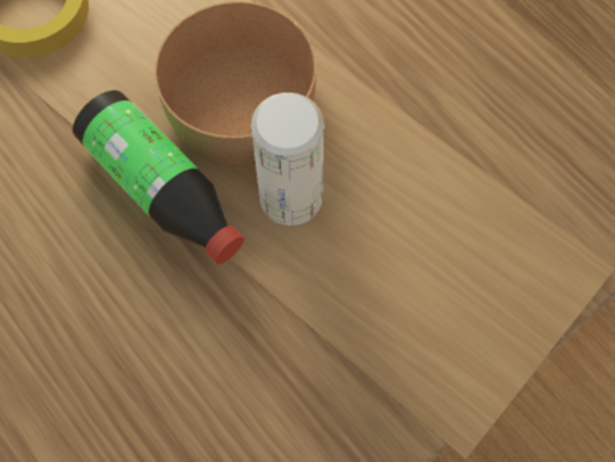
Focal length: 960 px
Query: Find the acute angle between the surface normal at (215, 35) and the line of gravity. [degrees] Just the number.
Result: 83
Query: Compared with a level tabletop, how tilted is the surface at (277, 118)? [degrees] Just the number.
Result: 0
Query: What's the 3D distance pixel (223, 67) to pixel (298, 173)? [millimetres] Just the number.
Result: 198
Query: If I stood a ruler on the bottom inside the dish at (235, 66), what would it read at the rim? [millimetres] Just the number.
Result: 58
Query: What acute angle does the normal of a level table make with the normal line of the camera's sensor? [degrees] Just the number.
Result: 23
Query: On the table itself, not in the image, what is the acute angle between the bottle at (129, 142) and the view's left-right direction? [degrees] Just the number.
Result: 47
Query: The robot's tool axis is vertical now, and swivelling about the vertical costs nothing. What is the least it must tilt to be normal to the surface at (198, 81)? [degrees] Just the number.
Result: 0
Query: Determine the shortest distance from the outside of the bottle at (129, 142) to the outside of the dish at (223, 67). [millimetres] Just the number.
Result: 10
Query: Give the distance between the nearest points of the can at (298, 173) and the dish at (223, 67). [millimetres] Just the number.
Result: 11
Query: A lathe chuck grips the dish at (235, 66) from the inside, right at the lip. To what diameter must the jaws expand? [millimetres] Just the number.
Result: 133
